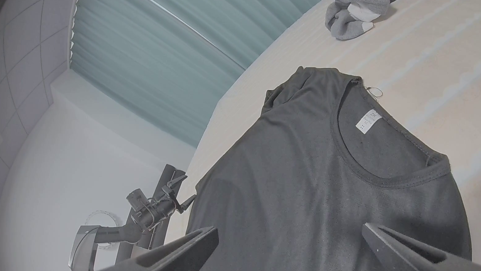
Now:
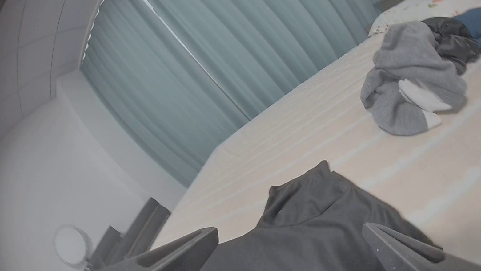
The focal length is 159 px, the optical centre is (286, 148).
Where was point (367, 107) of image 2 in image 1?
[328, 28]
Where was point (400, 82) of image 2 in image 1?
[348, 7]
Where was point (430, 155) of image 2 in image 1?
[361, 44]
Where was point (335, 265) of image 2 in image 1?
[304, 107]
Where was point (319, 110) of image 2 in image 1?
[301, 42]
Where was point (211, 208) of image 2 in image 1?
[225, 133]
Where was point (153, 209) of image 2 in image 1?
[171, 175]
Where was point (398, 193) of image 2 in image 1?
[340, 66]
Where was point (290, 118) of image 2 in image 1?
[280, 54]
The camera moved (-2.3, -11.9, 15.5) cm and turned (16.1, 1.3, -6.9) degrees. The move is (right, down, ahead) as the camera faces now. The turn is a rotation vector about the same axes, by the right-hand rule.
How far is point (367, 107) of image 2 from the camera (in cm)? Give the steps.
Match in image 1: (328, 28)
Lens distortion: too large to triangulate
Depth ≈ 32.5 cm
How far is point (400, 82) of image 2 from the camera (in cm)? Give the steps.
Match in image 1: (348, 7)
Lens distortion: too large to triangulate
Depth ≈ 24.2 cm
